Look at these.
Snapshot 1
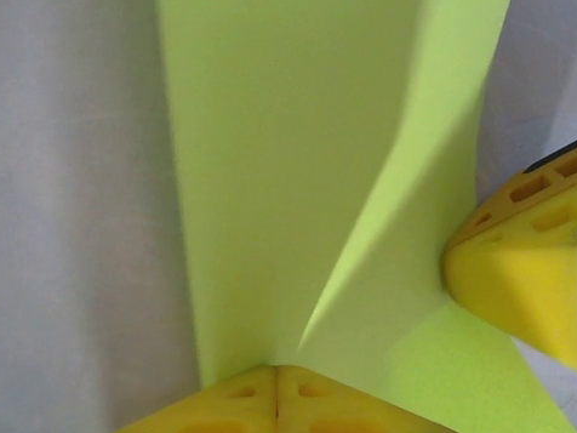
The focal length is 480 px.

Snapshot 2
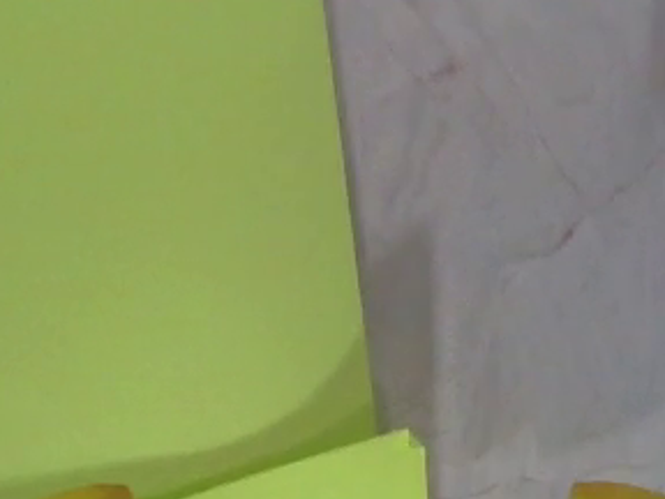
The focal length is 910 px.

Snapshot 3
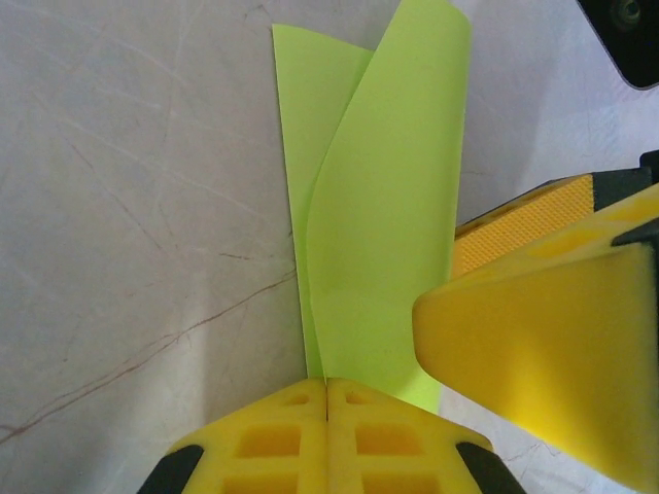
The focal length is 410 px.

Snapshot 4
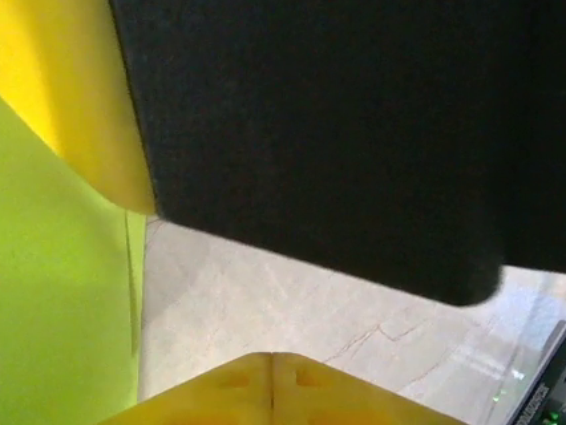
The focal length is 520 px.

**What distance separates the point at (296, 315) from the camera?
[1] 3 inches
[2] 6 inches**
2

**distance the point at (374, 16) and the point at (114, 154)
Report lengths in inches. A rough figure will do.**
1 inch

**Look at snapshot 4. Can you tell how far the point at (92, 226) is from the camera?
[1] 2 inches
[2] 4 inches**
2

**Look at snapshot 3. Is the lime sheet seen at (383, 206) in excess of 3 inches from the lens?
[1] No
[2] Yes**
2

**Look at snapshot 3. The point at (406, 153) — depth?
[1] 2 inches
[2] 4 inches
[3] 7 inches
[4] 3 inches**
2

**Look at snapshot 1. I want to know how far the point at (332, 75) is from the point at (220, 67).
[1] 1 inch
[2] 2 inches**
1

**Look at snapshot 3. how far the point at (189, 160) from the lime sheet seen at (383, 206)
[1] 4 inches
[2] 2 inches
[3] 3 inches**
2

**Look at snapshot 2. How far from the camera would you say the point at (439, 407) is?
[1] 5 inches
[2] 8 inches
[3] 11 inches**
2

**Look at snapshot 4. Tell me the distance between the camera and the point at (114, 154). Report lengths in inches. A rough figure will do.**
2 inches

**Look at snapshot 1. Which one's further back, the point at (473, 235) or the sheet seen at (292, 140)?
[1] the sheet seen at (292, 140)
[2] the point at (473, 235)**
2

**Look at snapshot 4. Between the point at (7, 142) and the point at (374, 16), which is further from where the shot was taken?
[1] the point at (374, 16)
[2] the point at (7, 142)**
2

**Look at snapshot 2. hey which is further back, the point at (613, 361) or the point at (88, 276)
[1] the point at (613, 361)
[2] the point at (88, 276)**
1

